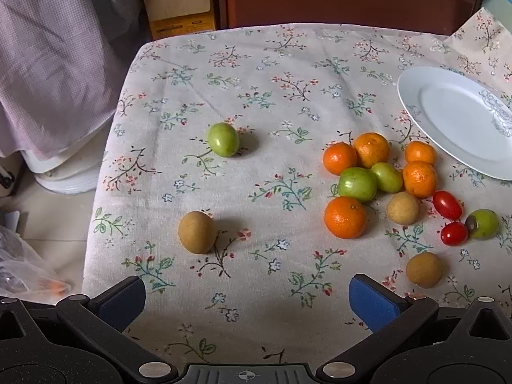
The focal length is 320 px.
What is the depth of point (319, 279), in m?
0.216
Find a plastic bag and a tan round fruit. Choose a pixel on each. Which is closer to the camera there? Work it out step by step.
Plastic bag: at (0, 252), depth ~ 42.4 cm
Tan round fruit: at (196, 230), depth ~ 21.5 cm
Comparison: 21.5 < 42.4
Closer: tan round fruit
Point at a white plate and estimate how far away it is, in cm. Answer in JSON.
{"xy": [458, 113], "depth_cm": 32.3}
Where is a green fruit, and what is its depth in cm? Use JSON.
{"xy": [358, 184], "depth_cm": 23.7}
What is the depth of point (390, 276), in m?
0.213
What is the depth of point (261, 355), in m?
0.185
